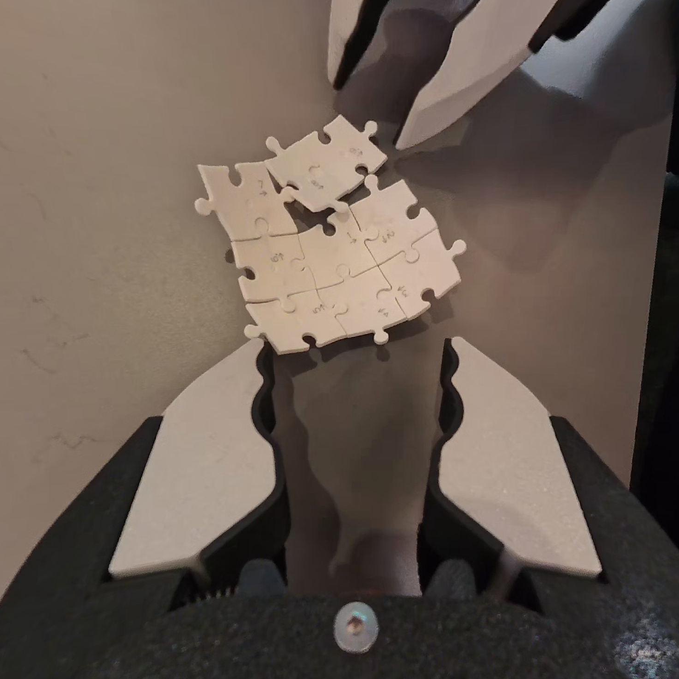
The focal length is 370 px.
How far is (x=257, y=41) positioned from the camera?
181 mm

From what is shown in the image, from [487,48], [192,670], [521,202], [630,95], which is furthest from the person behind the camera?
[630,95]

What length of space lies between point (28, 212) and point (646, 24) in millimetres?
328

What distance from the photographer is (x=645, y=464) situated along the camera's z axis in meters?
0.169

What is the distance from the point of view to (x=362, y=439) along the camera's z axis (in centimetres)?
14.6

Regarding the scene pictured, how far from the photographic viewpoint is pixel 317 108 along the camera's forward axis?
0.177m

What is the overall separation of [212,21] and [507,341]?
0.630 ft

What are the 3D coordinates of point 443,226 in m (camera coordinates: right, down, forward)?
(0.048, -0.050, 0.173)

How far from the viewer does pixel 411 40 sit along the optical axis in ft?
0.635

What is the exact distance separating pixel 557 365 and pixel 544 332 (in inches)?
0.64

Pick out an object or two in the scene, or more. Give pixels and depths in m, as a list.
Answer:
- grey table (62, 212): 0.152 m

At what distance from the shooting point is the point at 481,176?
0.182m

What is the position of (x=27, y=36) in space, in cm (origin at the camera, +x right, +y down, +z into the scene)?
(-12.2, -11.8, 16.6)

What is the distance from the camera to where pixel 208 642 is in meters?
0.046

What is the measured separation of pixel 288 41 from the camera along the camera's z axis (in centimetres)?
18.3

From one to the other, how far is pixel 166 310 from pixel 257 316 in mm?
38

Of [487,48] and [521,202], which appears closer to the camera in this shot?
[487,48]

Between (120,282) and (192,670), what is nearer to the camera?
(192,670)
